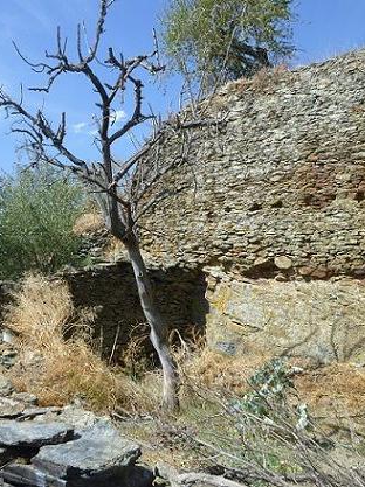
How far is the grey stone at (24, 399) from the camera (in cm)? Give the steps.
Edges: (12, 394), (38, 402)
Physical size ≈ 12.8 cm
Apparent size = √((38 − 12)² + (402 − 394)²) = 27 px
Focal length ≈ 570 px
Depth = focal length × physical size ÷ apparent size = 570 × 12.8 ÷ 27 = 270.2 cm
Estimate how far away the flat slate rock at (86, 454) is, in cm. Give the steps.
Edges: (31, 460), (140, 448)
Physical size ≈ 35.1 cm
Apparent size = √((140 − 31)² + (460 − 448)²) = 110 px
Depth = focal length × physical size ÷ apparent size = 570 × 35.1 ÷ 110 = 181.9 cm
